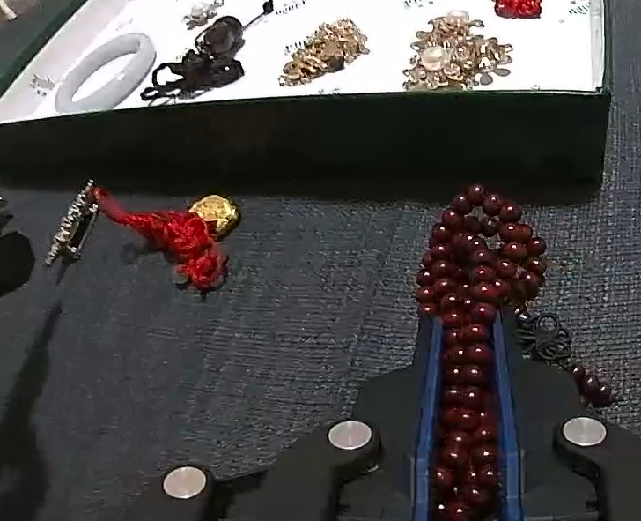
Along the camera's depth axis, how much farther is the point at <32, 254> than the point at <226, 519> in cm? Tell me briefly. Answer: My estimate is 10.2 centimetres.
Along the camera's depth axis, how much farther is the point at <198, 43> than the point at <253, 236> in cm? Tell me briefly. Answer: My estimate is 8.9 centimetres.
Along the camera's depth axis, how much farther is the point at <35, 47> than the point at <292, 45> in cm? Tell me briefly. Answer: My estimate is 6.5 centimetres.
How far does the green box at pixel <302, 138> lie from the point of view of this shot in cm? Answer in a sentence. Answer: The camera is 16.6 centimetres from the green box at pixel <302, 138>.
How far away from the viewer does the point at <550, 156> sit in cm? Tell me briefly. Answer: The depth is 13.7 centimetres.
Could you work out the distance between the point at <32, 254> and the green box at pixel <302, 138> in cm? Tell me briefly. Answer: Approximately 10.6 centimetres.
